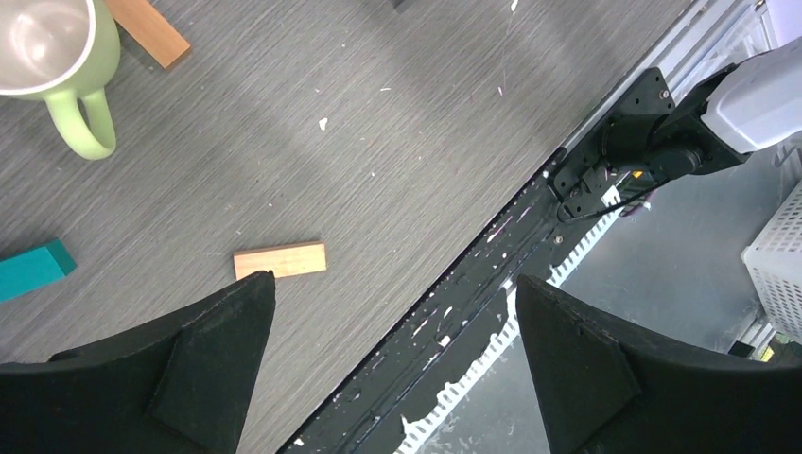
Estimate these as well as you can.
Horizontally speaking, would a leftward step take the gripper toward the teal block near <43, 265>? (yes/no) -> yes
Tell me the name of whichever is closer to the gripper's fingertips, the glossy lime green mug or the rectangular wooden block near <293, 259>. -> rectangular wooden block
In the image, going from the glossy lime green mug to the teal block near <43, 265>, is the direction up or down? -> down
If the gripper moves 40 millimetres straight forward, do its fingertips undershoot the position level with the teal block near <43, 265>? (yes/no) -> yes
